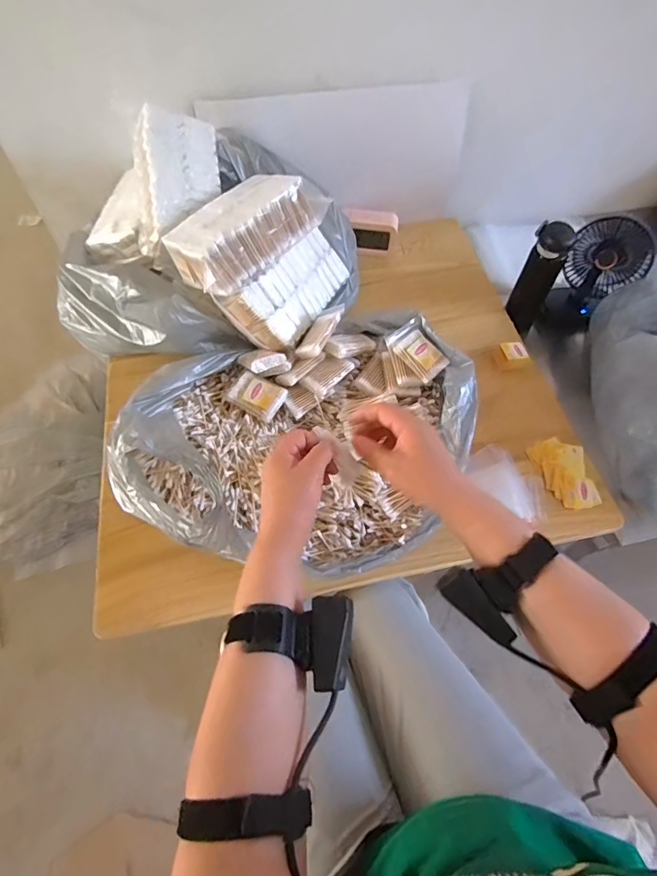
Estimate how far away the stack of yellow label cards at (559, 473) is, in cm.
71.0
